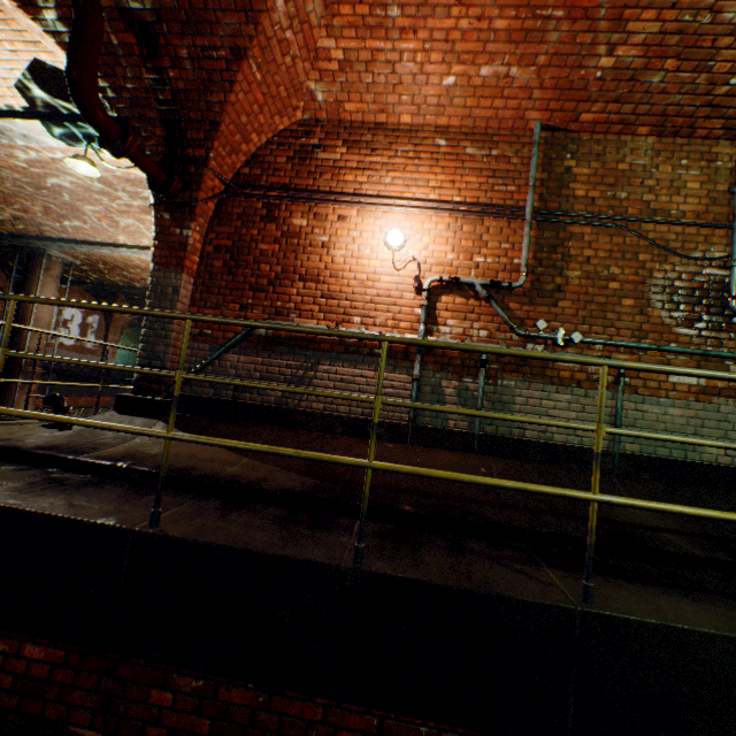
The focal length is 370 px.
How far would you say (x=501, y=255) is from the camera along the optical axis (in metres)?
4.43

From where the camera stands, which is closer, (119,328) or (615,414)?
(615,414)

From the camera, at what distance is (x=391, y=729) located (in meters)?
1.99

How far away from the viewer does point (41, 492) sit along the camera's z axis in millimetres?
2543

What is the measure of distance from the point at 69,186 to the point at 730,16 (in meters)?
11.1

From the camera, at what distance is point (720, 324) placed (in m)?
4.14

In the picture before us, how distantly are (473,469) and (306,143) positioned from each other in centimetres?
453

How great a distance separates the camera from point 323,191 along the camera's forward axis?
186 inches

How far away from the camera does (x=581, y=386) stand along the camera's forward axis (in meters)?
4.21

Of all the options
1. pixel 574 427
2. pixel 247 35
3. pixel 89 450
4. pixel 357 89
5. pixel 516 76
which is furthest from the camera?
pixel 357 89

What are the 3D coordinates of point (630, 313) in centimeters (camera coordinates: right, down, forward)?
(303, -63, 424)

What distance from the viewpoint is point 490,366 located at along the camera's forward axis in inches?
170

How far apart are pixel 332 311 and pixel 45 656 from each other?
370cm

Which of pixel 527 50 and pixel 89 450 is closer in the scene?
pixel 89 450

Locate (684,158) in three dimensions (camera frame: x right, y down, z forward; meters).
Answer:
(3.74, -2.48, 4.35)

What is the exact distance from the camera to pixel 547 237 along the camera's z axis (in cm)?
441

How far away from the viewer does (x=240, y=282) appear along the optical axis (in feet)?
15.4

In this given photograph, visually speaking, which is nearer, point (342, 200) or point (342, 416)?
point (342, 416)

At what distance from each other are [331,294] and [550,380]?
278 centimetres

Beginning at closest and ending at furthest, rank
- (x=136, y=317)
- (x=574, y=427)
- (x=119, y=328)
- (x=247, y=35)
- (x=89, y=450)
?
(x=574, y=427) < (x=89, y=450) < (x=247, y=35) < (x=119, y=328) < (x=136, y=317)

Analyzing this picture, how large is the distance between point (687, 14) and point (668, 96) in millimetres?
796

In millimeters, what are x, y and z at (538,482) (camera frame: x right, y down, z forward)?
(1729, 1159, 3727)

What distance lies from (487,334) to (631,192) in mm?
2404
